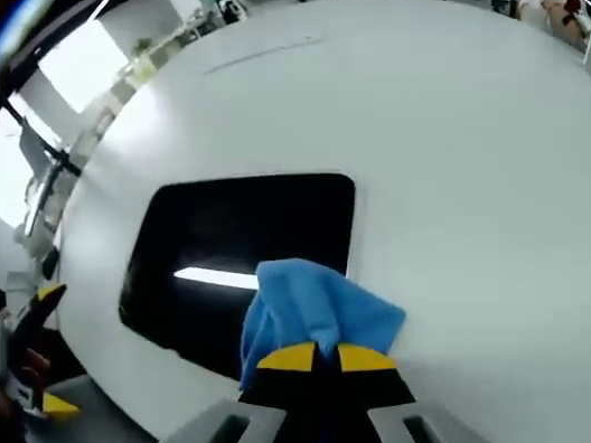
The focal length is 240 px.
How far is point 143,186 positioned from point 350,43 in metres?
0.381

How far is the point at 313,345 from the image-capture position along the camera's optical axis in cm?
10.0

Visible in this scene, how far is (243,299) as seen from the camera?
5.97 inches

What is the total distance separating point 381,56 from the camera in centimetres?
25.6

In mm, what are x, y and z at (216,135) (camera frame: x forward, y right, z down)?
(262, -96, -104)

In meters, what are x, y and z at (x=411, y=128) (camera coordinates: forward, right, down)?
(0.181, 0.101, -0.086)

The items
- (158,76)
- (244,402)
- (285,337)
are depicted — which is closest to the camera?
(244,402)

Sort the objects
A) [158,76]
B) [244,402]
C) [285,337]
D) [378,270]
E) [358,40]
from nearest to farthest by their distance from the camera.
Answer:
[244,402] → [285,337] → [378,270] → [358,40] → [158,76]

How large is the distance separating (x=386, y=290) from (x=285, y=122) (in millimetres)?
188

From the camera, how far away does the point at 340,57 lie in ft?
0.909

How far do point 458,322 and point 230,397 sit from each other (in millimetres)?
159

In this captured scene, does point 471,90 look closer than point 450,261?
No

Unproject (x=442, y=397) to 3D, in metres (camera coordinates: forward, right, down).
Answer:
(0.089, 0.084, 0.102)

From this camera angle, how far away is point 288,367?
81 millimetres

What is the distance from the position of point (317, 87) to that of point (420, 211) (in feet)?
0.637

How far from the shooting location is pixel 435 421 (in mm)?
39

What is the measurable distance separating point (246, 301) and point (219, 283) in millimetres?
27

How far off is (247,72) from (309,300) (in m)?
0.377

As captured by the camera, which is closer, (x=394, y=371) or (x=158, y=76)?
(x=394, y=371)

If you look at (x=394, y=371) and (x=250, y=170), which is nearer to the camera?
(x=394, y=371)

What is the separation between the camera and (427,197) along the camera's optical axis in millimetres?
149

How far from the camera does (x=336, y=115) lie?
0.214m

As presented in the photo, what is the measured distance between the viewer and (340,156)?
0.188 metres
